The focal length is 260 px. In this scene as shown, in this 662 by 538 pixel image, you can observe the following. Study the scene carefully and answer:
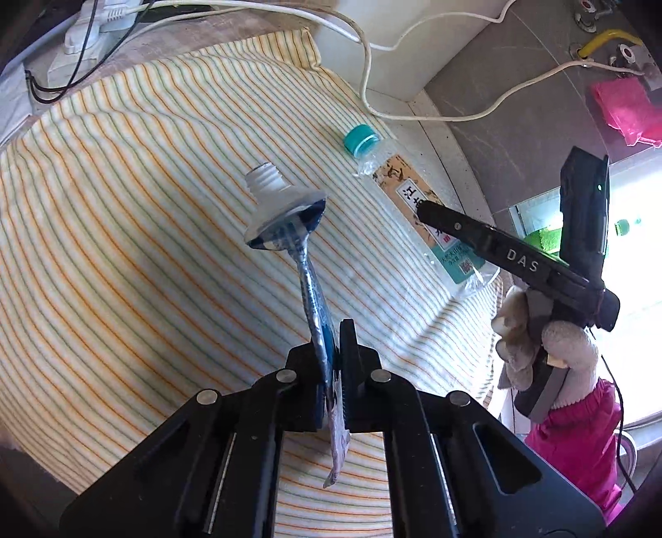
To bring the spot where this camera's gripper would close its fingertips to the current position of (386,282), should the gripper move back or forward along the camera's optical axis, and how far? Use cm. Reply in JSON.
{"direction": "forward", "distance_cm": 9.6}

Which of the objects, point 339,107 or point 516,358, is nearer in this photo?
point 516,358

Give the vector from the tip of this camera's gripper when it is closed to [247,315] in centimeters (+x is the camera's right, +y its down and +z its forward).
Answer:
(-5.0, -0.3, 1.2)

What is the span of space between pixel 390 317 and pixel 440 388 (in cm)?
9.8

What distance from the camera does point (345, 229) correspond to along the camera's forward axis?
21.2 cm

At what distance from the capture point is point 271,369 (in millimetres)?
142

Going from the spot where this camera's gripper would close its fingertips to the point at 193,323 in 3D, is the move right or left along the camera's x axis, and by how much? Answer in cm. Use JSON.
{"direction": "left", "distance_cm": 7.5}

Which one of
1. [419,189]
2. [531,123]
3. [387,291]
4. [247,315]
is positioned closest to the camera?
[247,315]

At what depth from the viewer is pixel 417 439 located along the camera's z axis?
0.156 ft

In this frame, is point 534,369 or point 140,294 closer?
point 140,294

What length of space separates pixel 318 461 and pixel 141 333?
13.4cm

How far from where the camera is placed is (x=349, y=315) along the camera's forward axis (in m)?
0.19

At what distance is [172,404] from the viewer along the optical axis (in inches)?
3.96

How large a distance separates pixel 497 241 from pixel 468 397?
10.7 centimetres

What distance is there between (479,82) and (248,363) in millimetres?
530

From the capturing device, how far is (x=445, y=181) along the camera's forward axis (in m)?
0.42

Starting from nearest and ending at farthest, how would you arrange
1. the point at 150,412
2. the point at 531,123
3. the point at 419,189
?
the point at 150,412, the point at 419,189, the point at 531,123

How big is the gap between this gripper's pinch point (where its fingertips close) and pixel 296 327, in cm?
3.8

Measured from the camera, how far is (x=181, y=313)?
119mm

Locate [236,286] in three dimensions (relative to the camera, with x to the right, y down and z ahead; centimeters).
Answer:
(-5.6, 1.4, 14.3)

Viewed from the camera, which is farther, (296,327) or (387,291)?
(387,291)

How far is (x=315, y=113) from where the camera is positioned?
229mm

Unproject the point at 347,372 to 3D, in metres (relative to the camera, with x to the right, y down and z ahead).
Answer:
(0.005, 0.036, 0.078)

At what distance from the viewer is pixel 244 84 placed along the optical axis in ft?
0.60

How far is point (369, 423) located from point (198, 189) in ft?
0.51

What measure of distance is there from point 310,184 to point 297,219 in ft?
0.46

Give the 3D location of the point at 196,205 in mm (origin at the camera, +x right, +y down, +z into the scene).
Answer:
(-83, -34, 138)
